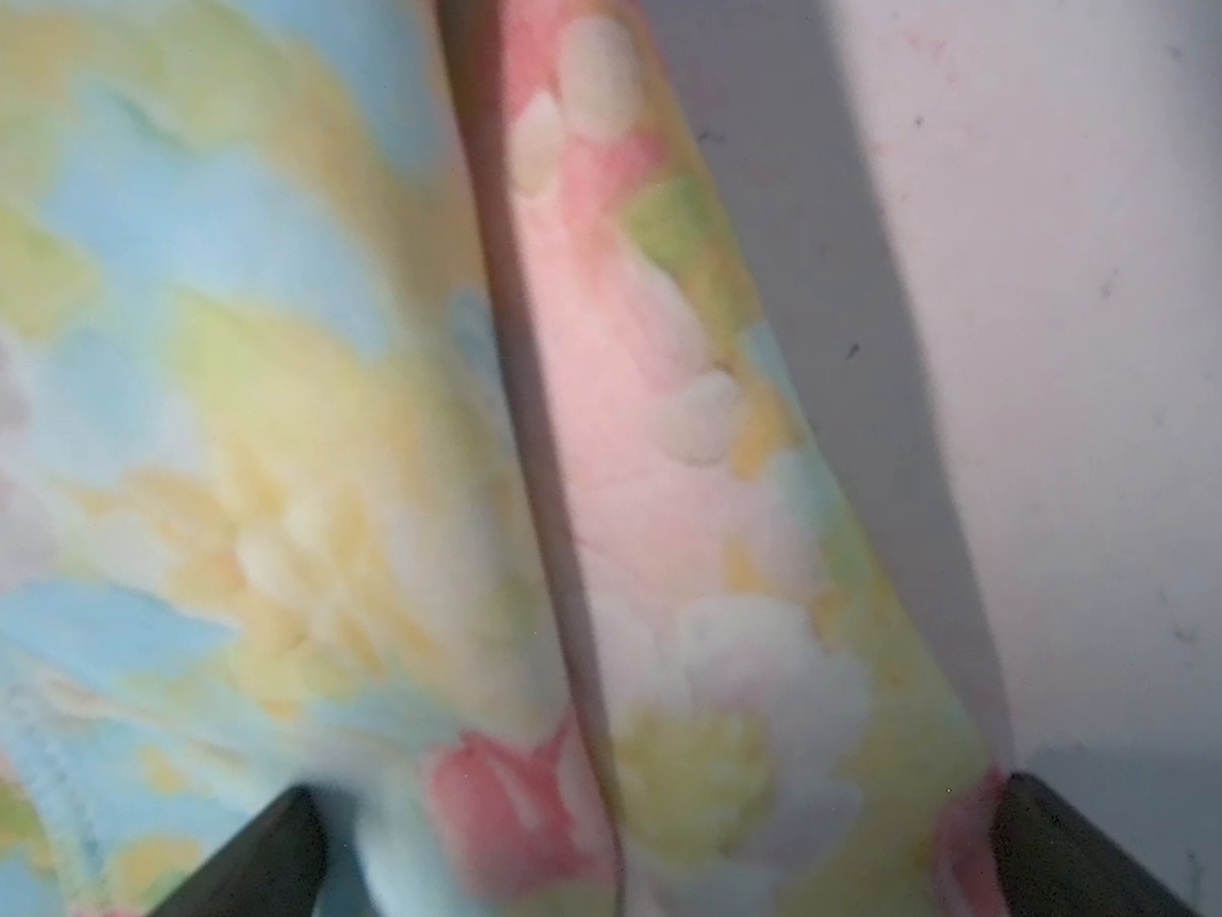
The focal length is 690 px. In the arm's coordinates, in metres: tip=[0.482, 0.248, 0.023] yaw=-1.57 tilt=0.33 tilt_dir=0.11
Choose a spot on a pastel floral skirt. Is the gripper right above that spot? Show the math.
Pastel floral skirt: pixel (231, 433)
Going straight down, the gripper lands at: (638, 816)
Gap right in the picture ≈ -0.042 m
Gap up in the picture ≈ 0.052 m
Picture right, in the arm's axes = (cos(yaw), sin(yaw)) = (cos(-1.57), sin(-1.57)) = (0.001, -1.000)
Picture up, in the arm's axes = (-sin(yaw), cos(yaw)) = (1.000, 0.001)
Move = gap right × picture right + gap up × picture up = -0.042 × (0.001, -1.000) + 0.052 × (1.000, 0.001) = (0.052, 0.042) m
New position = tip + move = (0.482, 0.248) + (0.052, 0.042) = (0.534, 0.290) m
Length of the move = √(0.052² + 0.042²) = 0.067 m
Lined up (within 0.02 m)? 0.067 ≥ 0.02, so no
